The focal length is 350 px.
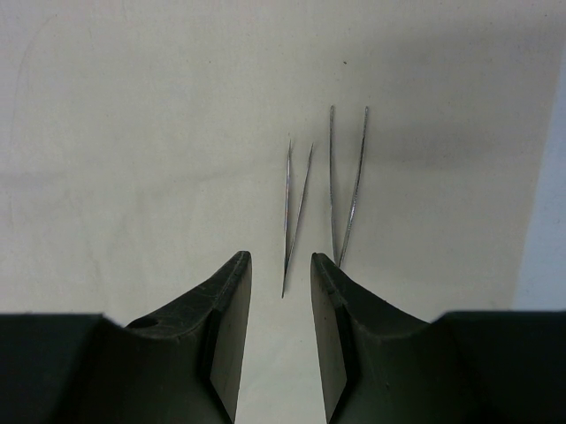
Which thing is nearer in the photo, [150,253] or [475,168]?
[475,168]

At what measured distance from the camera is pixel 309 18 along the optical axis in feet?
0.634

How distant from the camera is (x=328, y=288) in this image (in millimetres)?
100

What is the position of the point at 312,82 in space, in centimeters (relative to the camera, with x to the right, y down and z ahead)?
(1.9, -7.6, 20.6)

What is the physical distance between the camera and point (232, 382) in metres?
0.104

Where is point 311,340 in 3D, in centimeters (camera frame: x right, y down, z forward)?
(2.5, 10.4, 27.9)

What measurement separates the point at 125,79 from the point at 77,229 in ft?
0.406

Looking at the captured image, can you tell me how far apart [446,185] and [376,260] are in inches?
2.68

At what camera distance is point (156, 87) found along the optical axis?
21.9cm

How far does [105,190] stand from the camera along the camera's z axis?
252 millimetres

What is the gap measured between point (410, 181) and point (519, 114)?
69 mm

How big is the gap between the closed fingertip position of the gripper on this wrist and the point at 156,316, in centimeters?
7.5

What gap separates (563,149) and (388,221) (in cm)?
10.7

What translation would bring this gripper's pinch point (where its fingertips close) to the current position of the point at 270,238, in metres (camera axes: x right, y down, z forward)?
(-0.005, 0.001, 0.100)

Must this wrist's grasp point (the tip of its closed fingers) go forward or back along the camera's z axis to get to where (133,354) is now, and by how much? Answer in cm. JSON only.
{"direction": "back", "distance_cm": 10.5}

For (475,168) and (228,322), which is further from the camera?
(475,168)

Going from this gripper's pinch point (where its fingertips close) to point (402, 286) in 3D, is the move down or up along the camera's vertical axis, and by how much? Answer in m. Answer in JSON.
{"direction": "down", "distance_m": 0.036}

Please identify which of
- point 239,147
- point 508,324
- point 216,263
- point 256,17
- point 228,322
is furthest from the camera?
point 216,263

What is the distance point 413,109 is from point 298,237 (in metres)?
0.110

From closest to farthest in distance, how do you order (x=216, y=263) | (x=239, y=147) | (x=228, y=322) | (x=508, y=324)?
(x=508, y=324) < (x=228, y=322) < (x=239, y=147) < (x=216, y=263)

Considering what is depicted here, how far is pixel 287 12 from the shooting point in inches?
7.62

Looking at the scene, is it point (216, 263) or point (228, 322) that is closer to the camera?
point (228, 322)

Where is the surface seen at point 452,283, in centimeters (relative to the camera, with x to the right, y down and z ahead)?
(12.0, 5.1, 24.2)

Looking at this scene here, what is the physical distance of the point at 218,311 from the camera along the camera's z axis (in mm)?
84

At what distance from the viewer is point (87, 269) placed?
28.2 cm

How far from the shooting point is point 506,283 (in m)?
0.237

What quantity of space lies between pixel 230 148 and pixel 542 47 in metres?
0.184
